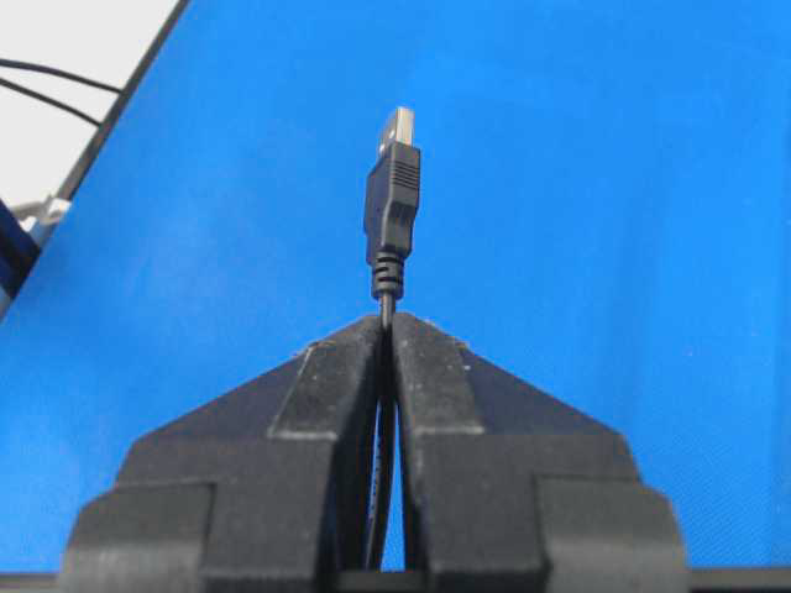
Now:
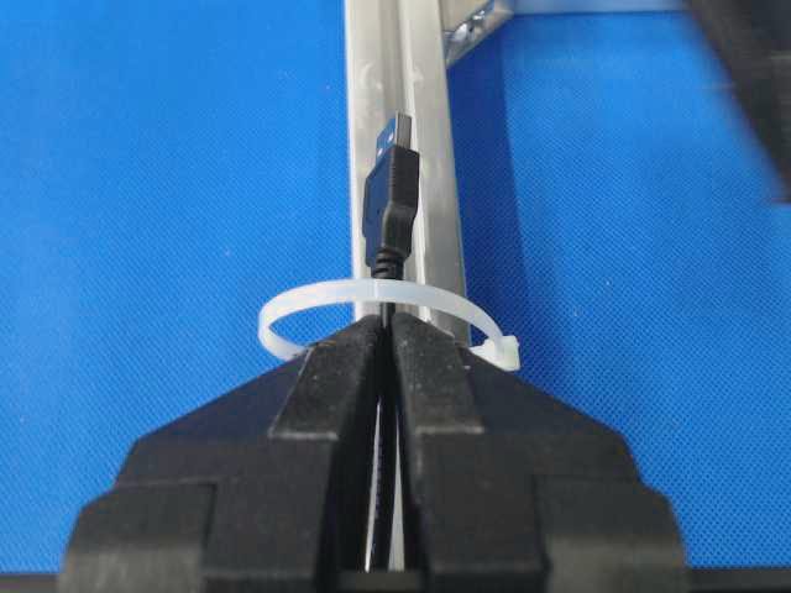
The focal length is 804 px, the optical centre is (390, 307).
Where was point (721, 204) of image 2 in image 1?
out of view
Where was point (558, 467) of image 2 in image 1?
on the gripper
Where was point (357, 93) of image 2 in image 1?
out of view
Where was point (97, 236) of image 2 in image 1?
[573, 309]
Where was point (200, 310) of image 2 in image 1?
[663, 401]
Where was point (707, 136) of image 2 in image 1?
out of view
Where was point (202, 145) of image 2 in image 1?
[672, 247]
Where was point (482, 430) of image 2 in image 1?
on the gripper
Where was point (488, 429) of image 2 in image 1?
on the gripper
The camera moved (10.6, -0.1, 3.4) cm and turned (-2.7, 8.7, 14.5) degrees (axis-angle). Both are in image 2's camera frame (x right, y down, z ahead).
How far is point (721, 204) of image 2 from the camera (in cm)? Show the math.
Match in image 1: out of view, so can't triangulate
Depth by eye ~ 25.1 cm
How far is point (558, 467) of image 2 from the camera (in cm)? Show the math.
Match in image 1: it moves with the camera, so can't triangulate
Depth by eye ~ 8.3 cm
